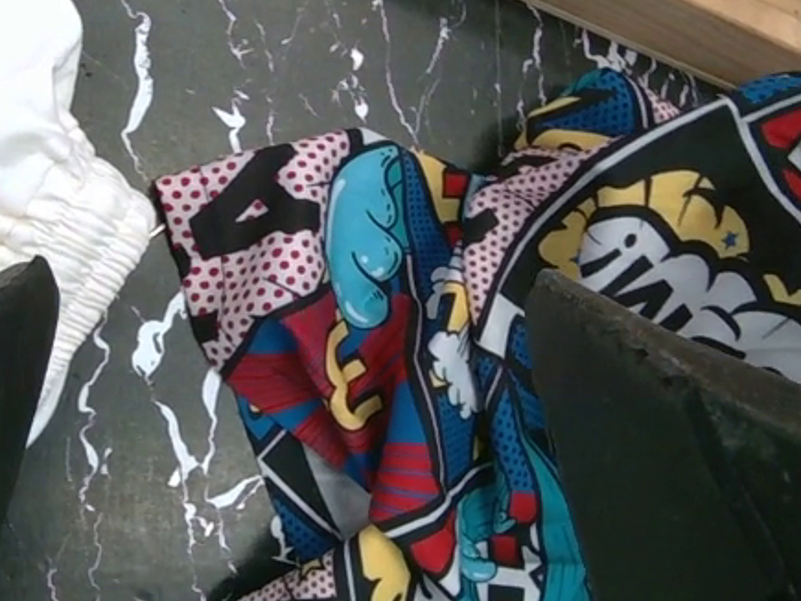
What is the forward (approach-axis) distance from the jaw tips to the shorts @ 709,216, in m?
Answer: Estimated 0.078 metres.
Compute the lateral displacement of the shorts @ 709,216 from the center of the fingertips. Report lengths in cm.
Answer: Something like 13.9 centimetres to the right.
